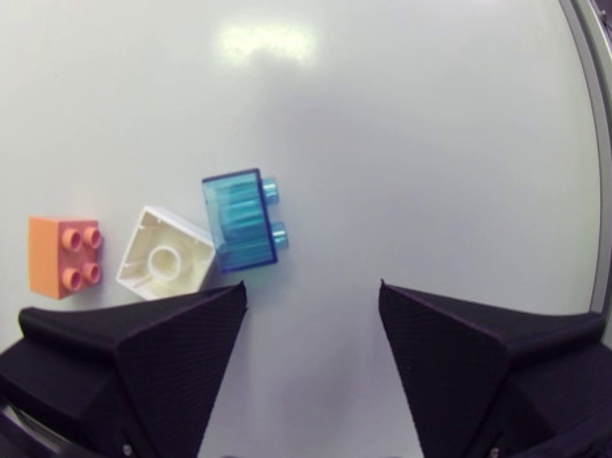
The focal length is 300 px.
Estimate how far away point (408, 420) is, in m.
0.133
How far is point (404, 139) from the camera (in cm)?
13.2
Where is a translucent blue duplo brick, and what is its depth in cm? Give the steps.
Pixel: (249, 237)
Edges: (236, 173), (255, 265)
Size in the image = √((255 − 236)² + (265 − 173)²) = 94 px
Real size ≈ 3.1 cm
Depth = focal length × real size ÷ size in the image = 300 × 3.1 ÷ 94 = 9.9 cm
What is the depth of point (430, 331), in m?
0.066
